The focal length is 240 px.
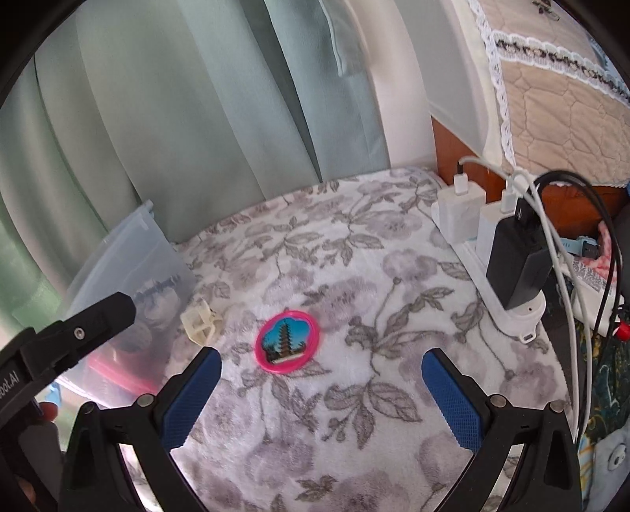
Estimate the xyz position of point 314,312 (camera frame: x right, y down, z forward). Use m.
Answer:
(-0.005, 0.037, 0.256)

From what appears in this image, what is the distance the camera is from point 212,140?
34.3 centimetres

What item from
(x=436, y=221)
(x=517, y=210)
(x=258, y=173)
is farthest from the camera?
(x=258, y=173)

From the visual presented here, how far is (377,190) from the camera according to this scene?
0.377 meters

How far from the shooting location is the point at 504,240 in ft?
0.420

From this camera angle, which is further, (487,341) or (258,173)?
(258,173)

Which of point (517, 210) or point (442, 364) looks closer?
point (442, 364)

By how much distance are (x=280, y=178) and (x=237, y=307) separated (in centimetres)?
24.9

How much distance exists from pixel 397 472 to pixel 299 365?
5.15 inches

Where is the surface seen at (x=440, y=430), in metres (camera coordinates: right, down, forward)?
(0.089, 0.113, 0.136)

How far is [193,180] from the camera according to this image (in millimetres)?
401

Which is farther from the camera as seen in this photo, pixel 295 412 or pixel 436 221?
pixel 436 221

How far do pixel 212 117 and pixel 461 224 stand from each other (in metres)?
0.398

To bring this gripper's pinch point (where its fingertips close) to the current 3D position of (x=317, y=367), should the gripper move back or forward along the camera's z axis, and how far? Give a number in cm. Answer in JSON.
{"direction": "forward", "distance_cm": 8.1}

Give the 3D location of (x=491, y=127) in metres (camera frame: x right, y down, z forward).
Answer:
(0.172, -0.151, 0.160)

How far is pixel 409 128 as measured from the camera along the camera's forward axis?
352mm

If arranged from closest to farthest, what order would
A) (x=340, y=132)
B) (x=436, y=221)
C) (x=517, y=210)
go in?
(x=517, y=210) → (x=436, y=221) → (x=340, y=132)

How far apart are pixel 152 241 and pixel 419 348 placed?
0.365 metres

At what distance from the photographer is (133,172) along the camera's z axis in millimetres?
350

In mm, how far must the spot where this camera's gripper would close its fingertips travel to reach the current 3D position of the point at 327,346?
97

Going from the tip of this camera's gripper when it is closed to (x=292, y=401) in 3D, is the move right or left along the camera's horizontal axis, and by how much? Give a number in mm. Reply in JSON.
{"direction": "left", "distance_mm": 25}

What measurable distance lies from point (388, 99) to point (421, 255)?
287mm

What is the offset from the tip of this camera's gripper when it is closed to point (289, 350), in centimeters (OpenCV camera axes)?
(-3.0, 3.5, 10.0)

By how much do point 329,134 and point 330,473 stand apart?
443mm

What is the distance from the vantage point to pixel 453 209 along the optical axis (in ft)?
0.611

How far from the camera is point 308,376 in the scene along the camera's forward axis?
0.208 metres

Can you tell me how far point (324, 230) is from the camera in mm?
349
